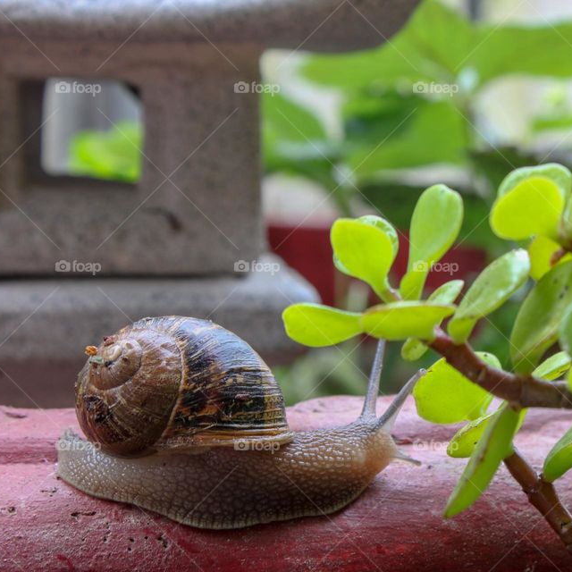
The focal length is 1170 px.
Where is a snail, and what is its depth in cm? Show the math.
Location: (213, 432)
Edge pixels: (76, 405), (416, 461)
Apparent span = √((416 - 76)² + (461 - 405)²) = 345 px
Physical span ≈ 5.4 cm
Depth = focal length · physical span / apparent span = 1170 · 5.4 / 345 = 18.3 cm
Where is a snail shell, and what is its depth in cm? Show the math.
Location: (176, 389)
Edge pixels: (76, 385), (280, 392)
Apparent span = √((280 - 76)² + (392 - 385)²) = 204 px
Physical span ≈ 3.2 cm
Depth = focal length · physical span / apparent span = 1170 · 3.2 / 204 = 18.4 cm
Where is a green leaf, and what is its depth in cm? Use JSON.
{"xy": [548, 48], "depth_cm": 37.0}
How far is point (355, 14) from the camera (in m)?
0.244
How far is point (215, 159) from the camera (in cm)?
27.3
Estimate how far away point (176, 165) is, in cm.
27.1
